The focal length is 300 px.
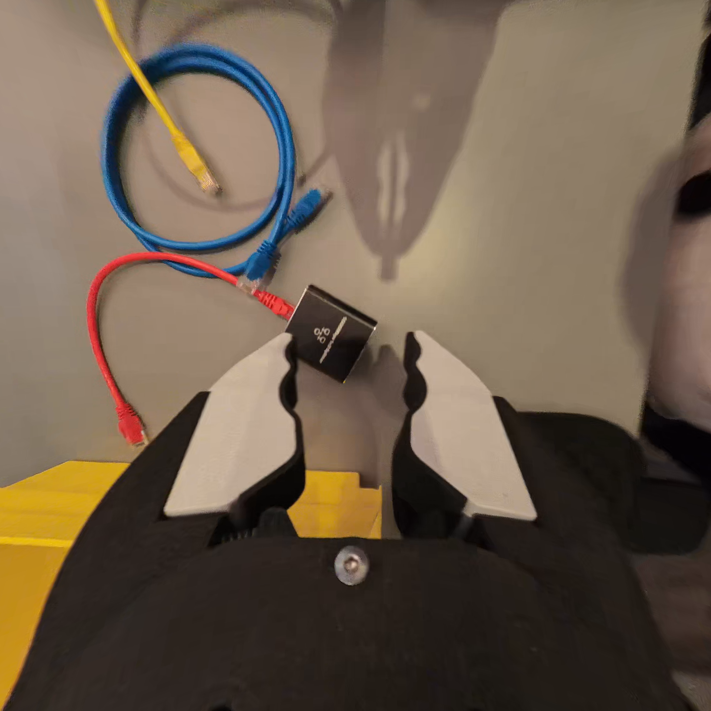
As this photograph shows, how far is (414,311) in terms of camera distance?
0.226 m

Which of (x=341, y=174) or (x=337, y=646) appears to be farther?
(x=341, y=174)

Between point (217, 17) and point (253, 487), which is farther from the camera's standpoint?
point (217, 17)

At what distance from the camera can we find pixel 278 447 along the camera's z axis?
0.242ft

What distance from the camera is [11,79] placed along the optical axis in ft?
0.716

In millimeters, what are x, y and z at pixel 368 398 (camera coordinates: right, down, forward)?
(11, 35, 240)

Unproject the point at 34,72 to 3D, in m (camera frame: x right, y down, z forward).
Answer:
(-0.232, -0.205, 0.216)

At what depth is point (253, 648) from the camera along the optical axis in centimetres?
4.1

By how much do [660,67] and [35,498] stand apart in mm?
496

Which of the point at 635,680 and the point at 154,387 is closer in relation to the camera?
the point at 635,680

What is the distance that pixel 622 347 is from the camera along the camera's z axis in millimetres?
219

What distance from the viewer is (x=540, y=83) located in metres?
0.196

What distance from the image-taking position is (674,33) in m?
0.186

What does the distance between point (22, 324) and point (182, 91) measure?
0.228m

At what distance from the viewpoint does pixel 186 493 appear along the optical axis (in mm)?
63

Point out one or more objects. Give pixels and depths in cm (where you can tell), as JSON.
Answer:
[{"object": "black switch", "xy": [331, 334], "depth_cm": 21.2}, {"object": "red cord", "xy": [96, 327]}, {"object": "blue cord", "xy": [286, 154]}, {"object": "grey table", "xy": [519, 192], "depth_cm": 20.7}]

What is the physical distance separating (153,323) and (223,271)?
81 millimetres

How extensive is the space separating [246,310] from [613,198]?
273mm
